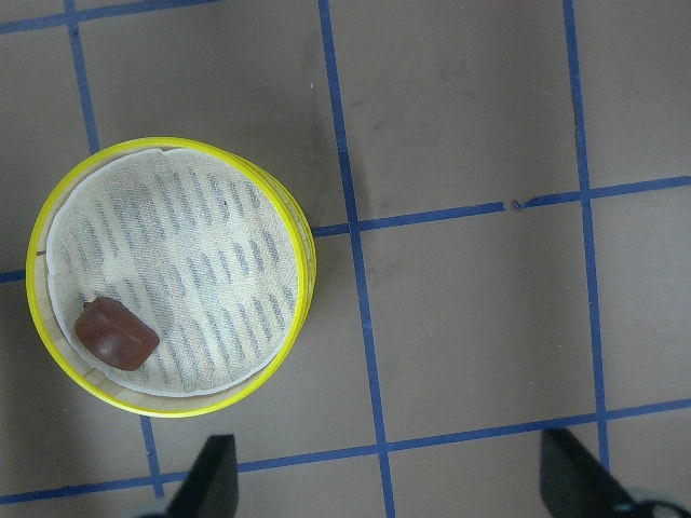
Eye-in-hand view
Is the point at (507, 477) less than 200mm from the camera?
no
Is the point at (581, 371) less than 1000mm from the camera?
yes
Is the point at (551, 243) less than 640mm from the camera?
yes
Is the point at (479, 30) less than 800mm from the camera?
yes
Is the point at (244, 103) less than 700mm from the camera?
yes
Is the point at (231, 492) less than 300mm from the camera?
yes
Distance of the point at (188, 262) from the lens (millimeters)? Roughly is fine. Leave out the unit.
422
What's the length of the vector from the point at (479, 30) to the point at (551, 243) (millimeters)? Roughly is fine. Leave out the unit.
224
